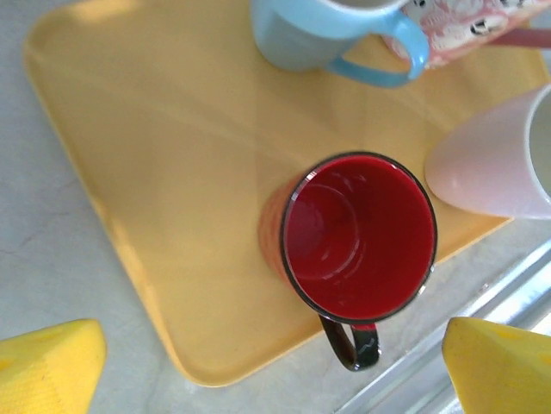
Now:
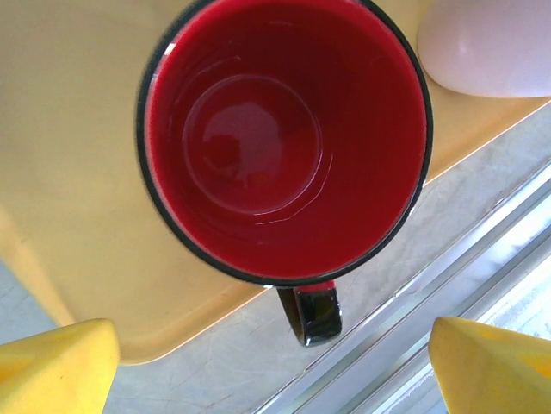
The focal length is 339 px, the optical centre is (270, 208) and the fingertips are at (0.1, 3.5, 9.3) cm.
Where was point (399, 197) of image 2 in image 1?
[417, 274]
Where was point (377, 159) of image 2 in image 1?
[402, 249]
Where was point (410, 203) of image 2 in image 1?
[424, 279]
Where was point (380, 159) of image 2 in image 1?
[404, 249]
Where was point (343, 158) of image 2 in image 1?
[374, 244]
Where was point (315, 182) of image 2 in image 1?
[355, 258]
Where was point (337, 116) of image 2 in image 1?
[374, 219]
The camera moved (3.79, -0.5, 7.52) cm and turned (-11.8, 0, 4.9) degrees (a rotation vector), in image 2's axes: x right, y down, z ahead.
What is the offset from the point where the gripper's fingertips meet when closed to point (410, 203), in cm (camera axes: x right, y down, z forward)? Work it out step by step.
Match in image 1: (424, 279)
Lens distortion: small, but the shift is too small to rely on once the turn is undone
Depth by eye ≈ 10.8 cm
Right of the camera = (x - centre x) × depth / focal length = (410 - 270) × 10.8 / 339 = 4.5 cm
Down from the camera = (y - centre y) × depth / focal length = (203 - 208) × 10.8 / 339 = -0.2 cm
From the fingertips = (right, down, depth) - fingertips = (4.5, -0.2, 10.8) - (0.1, 3.5, 9.3) = (4.4, -3.7, 1.5) cm
Between the fingers? no
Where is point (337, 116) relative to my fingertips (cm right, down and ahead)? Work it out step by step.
Match in image 1: (374, 219)
Lens distortion: small
Corrected for the turn = (374, 219) rotated by (11.8, 0, -4.9) degrees = (373, 139)
Parallax in x = 373 - 337 = 36 px
Pixels from centre = 373 - 270 = 103 px
Depth = (focal length × move right - pixels from centre × move ahead) / parallax = (339 × 3.79 - 103 × 7.52) / 36 = (1284.81 - 774.56) / 36 = 510.25 / 36 = 14.2 cm
Right of the camera = (x - centre x) × depth / focal length = (337 - 270) × 14.2 / 339 = 2.8 cm
Down from the camera = (y - centre y) × depth / focal length = (116 - 208) × 14.2 / 339 = -3.9 cm
From the fingertips = (right, down, depth) - fingertips = (2.8, -3.9, 14.2) - (0.1, 3.5, 9.3) = (2.7, -7.4, 4.9) cm
Between the fingers? no
